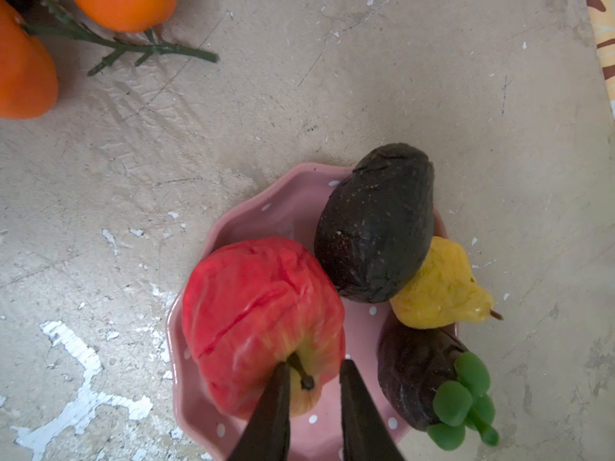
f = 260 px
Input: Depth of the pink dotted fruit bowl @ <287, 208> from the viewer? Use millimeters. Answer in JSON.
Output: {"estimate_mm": 153}
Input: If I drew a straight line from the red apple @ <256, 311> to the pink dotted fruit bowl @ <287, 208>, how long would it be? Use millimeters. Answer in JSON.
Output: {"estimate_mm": 75}
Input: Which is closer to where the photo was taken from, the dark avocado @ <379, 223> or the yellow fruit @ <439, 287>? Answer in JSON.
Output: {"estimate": "dark avocado"}
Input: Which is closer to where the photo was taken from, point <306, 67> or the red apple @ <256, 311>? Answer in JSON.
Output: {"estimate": "red apple @ <256, 311>"}
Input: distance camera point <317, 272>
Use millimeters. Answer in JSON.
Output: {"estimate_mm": 106}
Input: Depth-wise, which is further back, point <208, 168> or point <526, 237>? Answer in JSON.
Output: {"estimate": "point <526, 237>"}
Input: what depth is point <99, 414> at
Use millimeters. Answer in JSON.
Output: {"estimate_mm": 146}
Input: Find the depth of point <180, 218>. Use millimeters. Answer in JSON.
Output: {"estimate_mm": 148}
